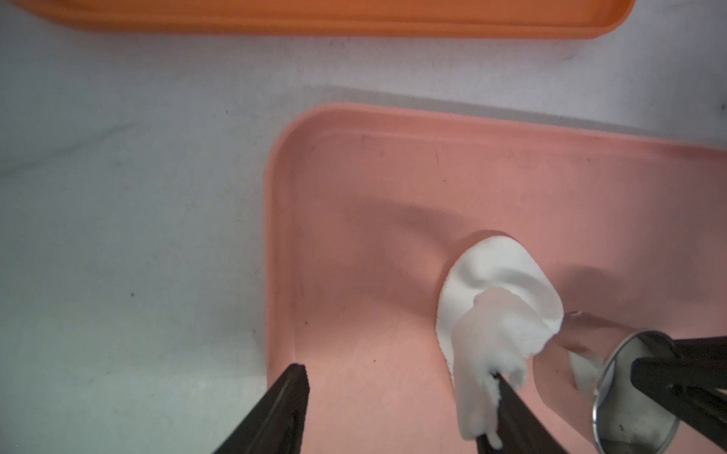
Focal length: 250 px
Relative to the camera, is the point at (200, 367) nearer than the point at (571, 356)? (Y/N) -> Y
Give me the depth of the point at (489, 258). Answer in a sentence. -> From the viewpoint of this photo, the point at (489, 258) is 13.7 centimeters away.
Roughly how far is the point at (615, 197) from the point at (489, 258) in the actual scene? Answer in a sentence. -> The real-world distance between the point at (615, 197) and the point at (489, 258) is approximately 10.8 centimeters.
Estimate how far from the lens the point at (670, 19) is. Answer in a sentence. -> The range from the camera to the point at (670, 19) is 17.4 centimeters.
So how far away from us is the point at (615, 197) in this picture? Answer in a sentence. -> From the lens, the point at (615, 197) is about 16.8 centimeters away.
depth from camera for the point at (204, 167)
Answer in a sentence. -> The camera's distance to the point at (204, 167) comes out to 10.6 centimeters.
